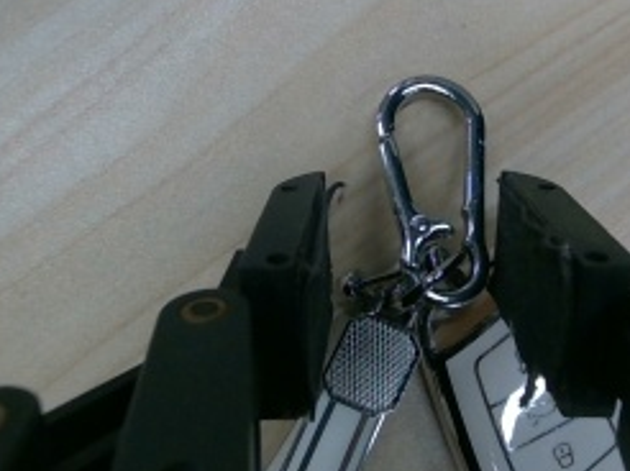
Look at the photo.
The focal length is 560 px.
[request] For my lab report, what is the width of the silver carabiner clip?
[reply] 0.6 inches
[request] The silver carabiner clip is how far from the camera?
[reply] 3.6 inches
